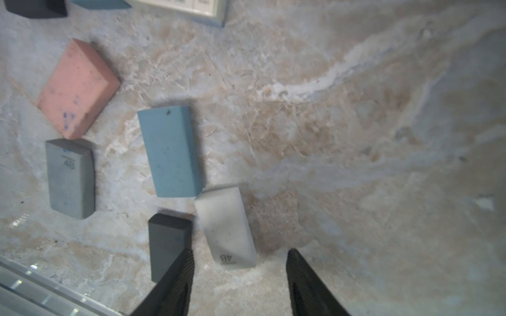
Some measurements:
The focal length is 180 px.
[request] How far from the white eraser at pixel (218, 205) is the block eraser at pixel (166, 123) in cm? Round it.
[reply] 5 cm
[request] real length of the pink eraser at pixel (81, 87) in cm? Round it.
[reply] 5 cm
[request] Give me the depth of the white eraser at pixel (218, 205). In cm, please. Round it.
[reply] 10 cm
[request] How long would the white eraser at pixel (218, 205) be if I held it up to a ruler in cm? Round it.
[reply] 5 cm
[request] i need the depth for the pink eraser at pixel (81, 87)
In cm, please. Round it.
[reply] 9 cm
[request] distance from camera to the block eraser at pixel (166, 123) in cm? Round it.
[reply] 9 cm
